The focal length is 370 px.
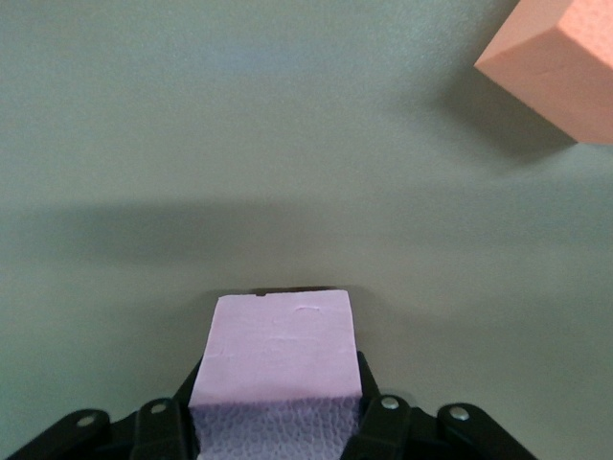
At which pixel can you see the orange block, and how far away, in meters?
(556, 80), 0.122 meters

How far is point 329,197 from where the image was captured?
0.567 ft

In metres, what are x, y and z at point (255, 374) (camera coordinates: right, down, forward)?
(-0.018, 0.047, 0.122)

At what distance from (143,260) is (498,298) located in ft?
0.58

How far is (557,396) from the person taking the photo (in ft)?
0.62

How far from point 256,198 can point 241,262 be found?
3.3 centimetres

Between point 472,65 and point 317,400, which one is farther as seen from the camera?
point 472,65

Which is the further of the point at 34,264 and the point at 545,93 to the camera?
the point at 34,264

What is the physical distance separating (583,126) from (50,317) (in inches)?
10.56

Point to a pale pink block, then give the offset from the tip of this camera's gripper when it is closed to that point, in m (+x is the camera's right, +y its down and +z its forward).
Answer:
(278, 351), offset (0.000, -0.017, -0.032)

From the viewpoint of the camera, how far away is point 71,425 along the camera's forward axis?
101 millimetres

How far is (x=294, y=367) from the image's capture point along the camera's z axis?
0.12 metres

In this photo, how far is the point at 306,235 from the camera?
0.584 feet

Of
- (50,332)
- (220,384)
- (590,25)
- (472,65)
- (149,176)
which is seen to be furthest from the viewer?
(50,332)

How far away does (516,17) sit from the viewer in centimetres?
13.5

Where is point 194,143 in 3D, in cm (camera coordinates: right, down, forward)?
(-5.2, -4.1, 17.0)

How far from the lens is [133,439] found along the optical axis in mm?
103

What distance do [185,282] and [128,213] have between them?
44mm

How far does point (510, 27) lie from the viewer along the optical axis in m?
0.13
